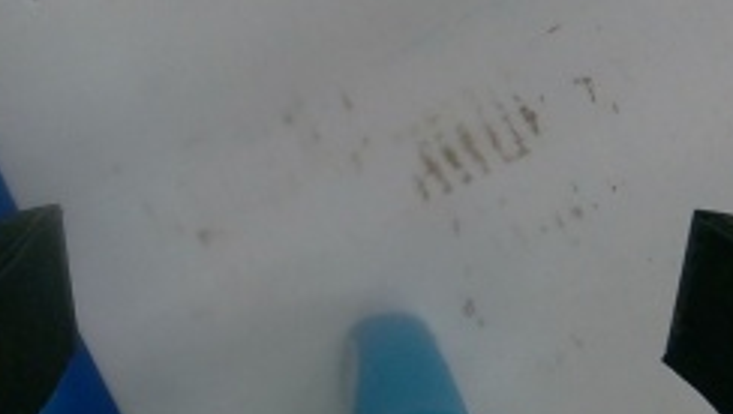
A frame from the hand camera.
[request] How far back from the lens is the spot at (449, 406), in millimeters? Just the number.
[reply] 224
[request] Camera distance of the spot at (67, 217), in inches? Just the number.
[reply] 13.1
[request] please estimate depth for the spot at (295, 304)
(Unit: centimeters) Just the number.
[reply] 34.5
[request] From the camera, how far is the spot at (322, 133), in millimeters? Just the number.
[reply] 338
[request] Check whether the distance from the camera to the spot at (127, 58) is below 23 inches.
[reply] Yes.
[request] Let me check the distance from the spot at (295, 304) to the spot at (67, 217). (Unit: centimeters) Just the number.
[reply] 13.0
